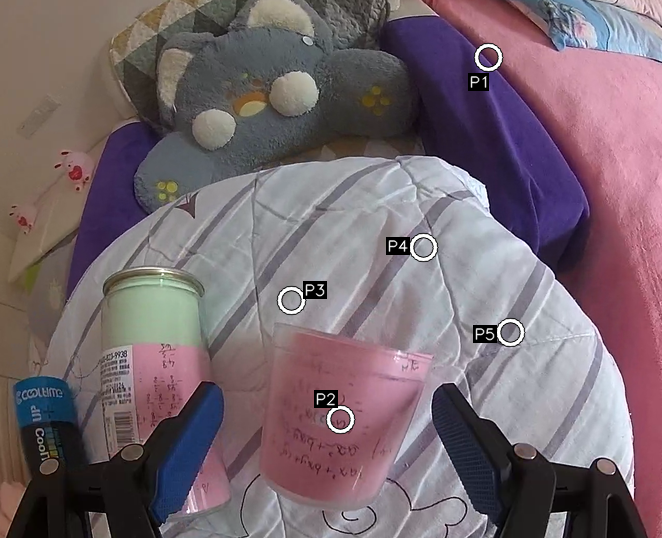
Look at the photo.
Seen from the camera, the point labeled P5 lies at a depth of 141 mm.
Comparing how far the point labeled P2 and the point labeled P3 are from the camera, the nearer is the point labeled P2.
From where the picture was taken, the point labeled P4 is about 169 mm away.
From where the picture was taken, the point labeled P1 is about 435 mm away.
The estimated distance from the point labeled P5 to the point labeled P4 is 65 mm.
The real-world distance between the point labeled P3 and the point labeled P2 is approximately 89 mm.
